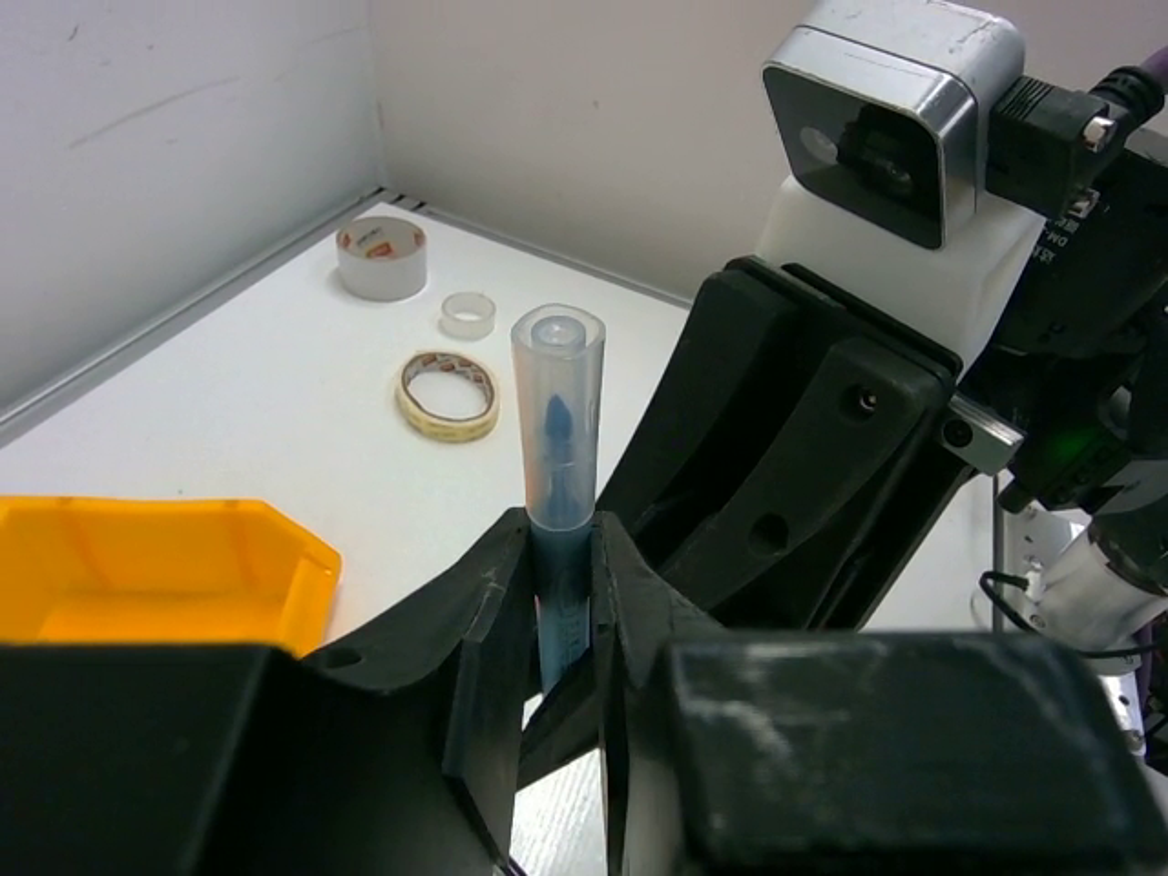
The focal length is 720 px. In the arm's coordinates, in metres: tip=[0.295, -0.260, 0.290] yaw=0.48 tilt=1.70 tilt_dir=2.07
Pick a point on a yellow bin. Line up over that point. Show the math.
Yellow bin: at (95, 570)
Spot straight below the gripper: below the picture
Gap right in the picture: about -0.257 m
Gap up in the picture: about 0.153 m
Picture right, in the arm's axes = (cos(yaw), sin(yaw)) = (cos(0.48), sin(0.48)) = (0.887, 0.462)
Picture up, in the arm's axes = (-sin(yaw), cos(yaw)) = (-0.462, 0.887)
Move = gap right * picture right + gap up * picture up = -0.257 * (0.887, 0.462) + 0.153 * (-0.462, 0.887) = (-0.299, 0.017) m
Target = tip + move = (0.295, -0.260) + (-0.299, 0.017) = (-0.004, -0.243) m
Length of the move = sqrt((-0.299)^2 + 0.017^2) = 0.299 m
Already lined up (within 0.02 m)? 0.299 >= 0.02, so no
